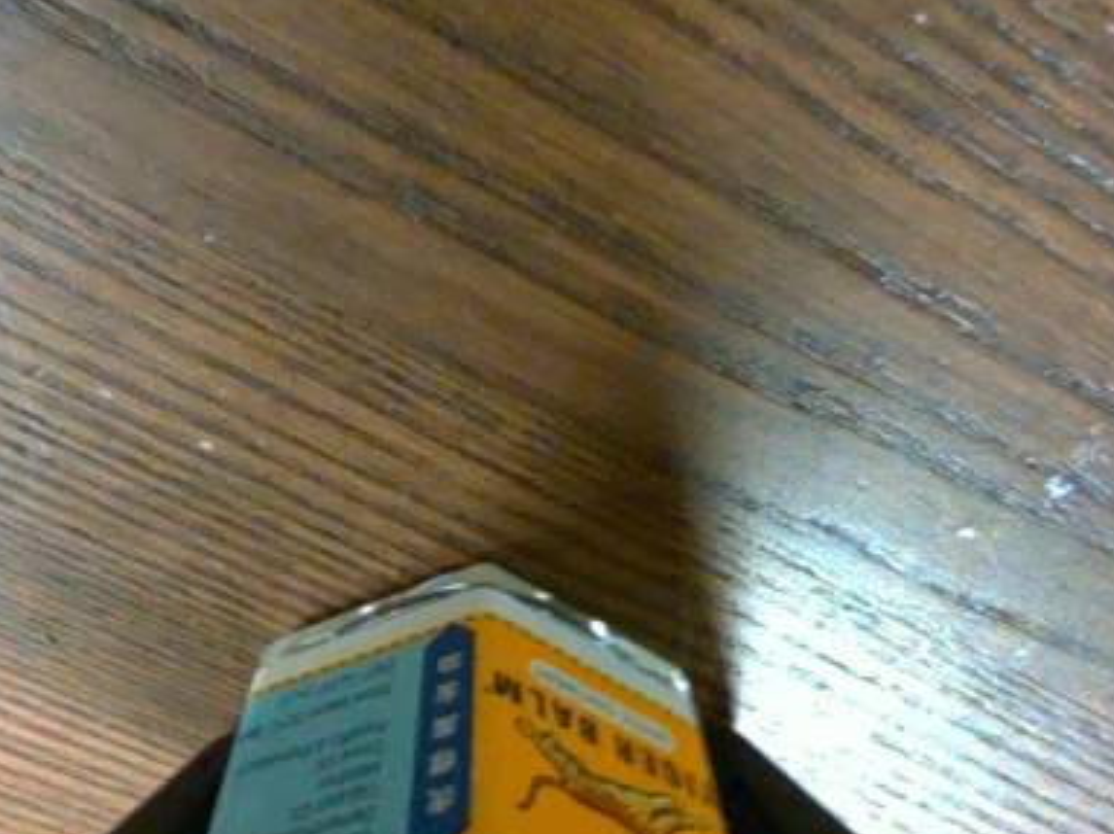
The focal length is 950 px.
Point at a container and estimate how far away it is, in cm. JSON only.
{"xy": [468, 820], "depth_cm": 6.0}
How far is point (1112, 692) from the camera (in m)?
0.092
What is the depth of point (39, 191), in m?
0.069
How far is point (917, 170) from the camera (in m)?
0.068
